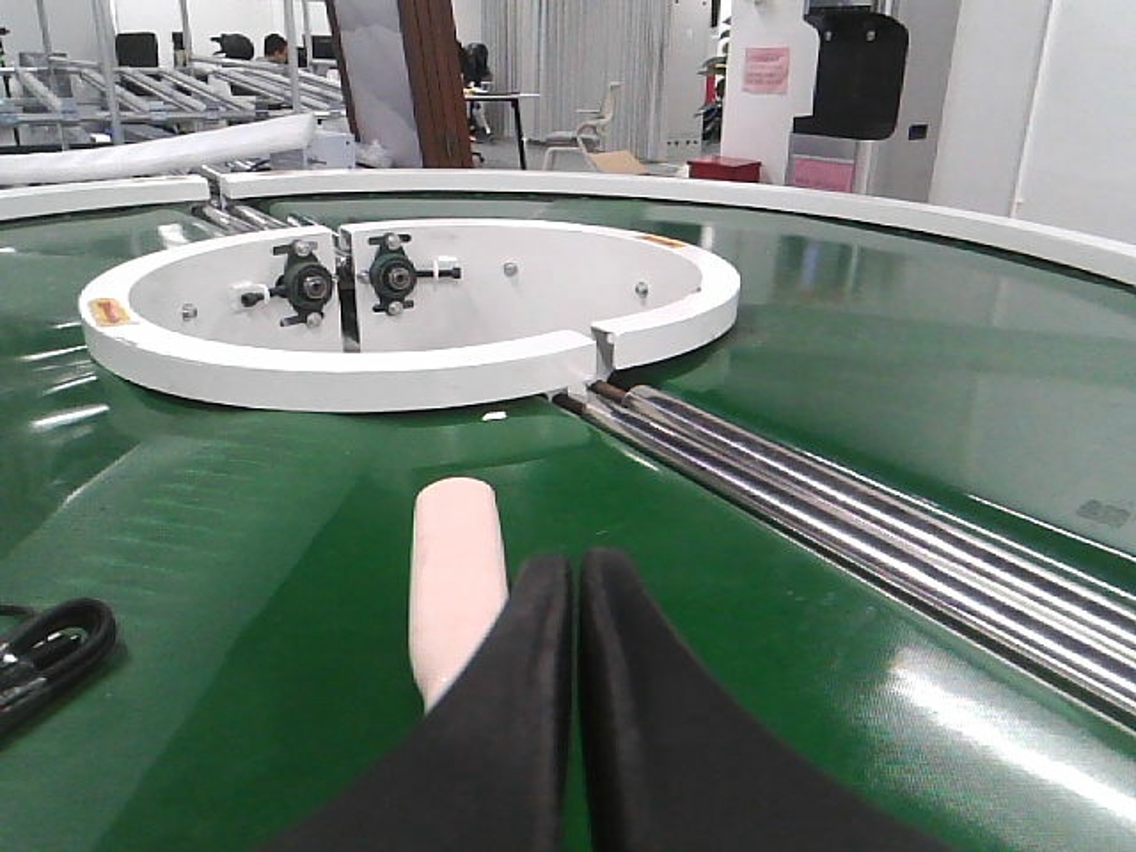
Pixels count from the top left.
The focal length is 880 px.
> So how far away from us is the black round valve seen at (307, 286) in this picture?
~107 cm
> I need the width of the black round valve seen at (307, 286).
~6 cm
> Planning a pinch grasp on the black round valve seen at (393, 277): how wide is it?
~6 cm
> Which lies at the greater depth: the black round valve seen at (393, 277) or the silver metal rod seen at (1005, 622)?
the black round valve
